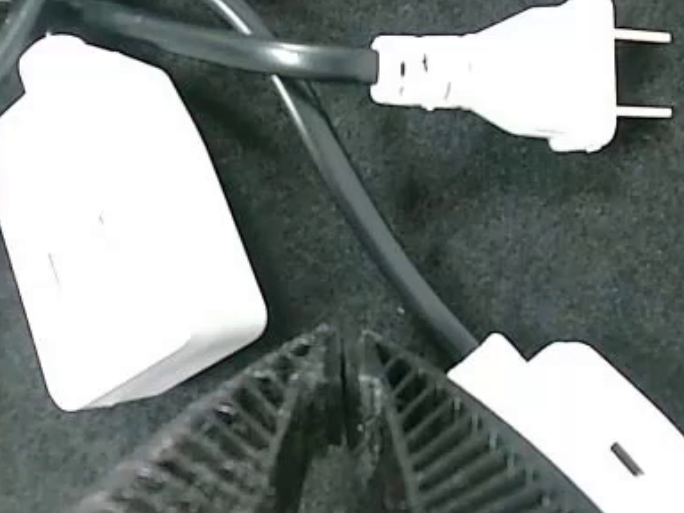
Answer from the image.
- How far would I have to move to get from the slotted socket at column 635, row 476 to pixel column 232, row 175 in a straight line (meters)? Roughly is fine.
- About 0.08 m.
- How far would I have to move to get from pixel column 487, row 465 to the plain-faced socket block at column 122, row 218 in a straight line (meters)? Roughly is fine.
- About 0.06 m.
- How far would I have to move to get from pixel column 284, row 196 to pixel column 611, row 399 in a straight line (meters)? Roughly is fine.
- About 0.06 m.
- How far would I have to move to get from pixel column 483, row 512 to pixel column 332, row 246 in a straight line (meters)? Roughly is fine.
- About 0.06 m.
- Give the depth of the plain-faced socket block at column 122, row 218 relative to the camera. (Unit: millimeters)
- I'd estimate 114 mm.
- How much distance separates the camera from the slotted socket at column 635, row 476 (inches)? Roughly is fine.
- The depth is 4 in.
